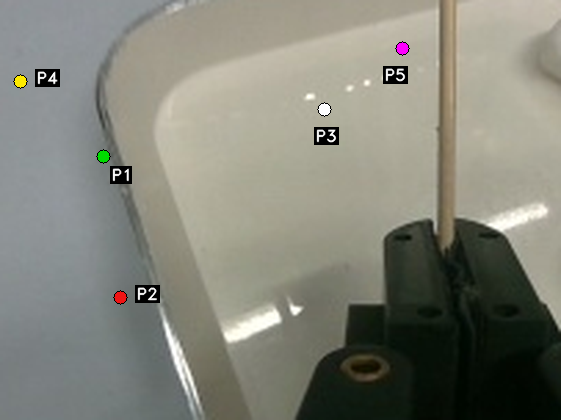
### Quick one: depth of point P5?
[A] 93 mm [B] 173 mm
B

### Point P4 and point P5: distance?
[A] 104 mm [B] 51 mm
A

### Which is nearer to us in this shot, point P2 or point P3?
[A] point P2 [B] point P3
A

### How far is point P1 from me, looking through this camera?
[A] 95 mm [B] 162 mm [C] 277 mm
B

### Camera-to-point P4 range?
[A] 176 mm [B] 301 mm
A

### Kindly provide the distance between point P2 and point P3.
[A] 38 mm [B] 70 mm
B

